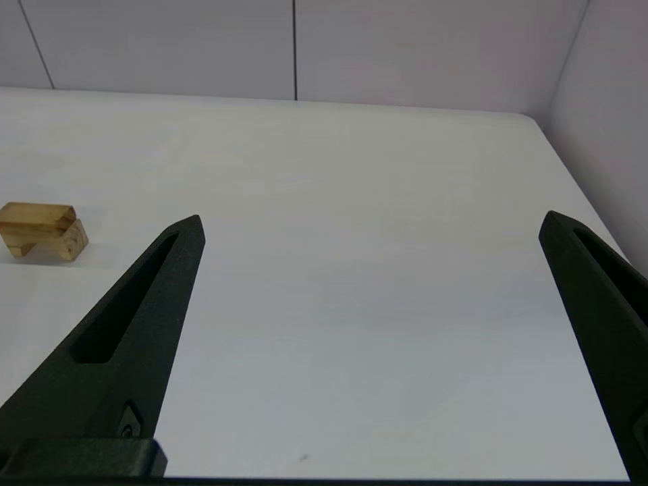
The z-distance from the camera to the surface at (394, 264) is 0.391m.
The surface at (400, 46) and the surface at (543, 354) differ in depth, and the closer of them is the surface at (543, 354).
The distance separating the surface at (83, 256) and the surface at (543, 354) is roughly 0.395m.
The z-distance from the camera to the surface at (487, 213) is 0.451m.
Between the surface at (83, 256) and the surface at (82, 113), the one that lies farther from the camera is the surface at (82, 113).
